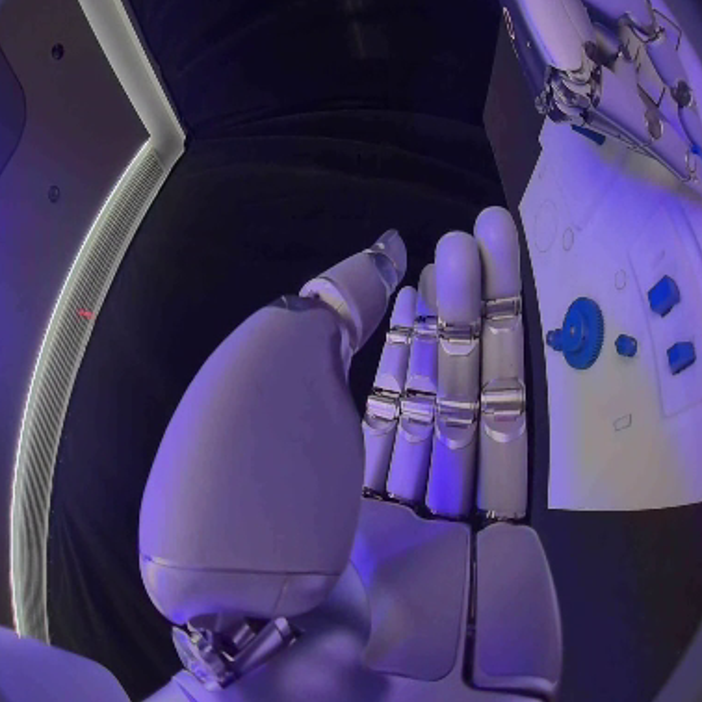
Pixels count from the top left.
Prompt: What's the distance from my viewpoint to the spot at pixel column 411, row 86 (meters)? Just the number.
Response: 0.770

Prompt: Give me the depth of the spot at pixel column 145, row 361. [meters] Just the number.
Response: 0.767

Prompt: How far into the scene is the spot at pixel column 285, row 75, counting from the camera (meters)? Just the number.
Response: 0.874

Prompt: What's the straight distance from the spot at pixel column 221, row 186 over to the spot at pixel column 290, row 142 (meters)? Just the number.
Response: 0.352

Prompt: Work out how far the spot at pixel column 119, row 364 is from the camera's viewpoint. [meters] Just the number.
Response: 0.787

